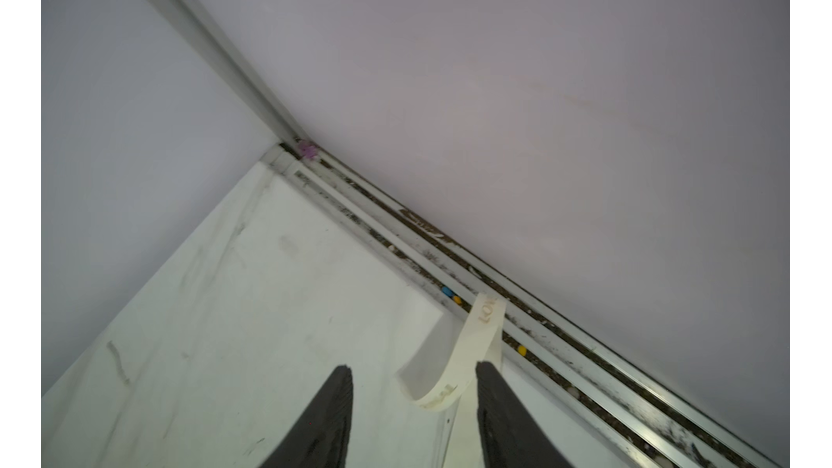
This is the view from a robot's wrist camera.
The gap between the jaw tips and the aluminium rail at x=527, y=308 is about 232 mm.
